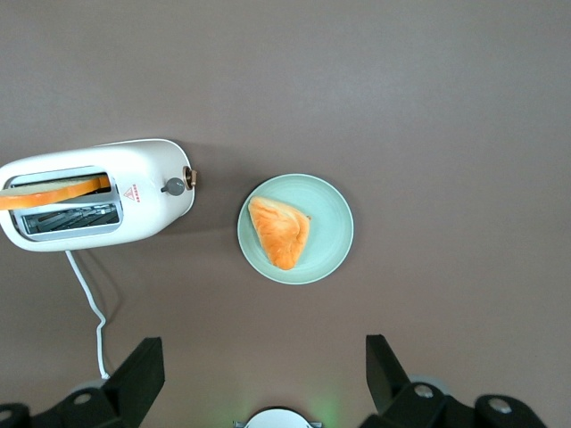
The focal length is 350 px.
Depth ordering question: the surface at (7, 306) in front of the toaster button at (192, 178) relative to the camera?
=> no
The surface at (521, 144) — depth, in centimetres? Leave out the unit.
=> 57
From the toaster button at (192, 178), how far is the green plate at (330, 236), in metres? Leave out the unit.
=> 0.25
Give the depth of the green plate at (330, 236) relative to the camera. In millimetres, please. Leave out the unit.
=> 602
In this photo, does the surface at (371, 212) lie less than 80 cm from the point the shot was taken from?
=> yes
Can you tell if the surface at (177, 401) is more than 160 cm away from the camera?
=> no
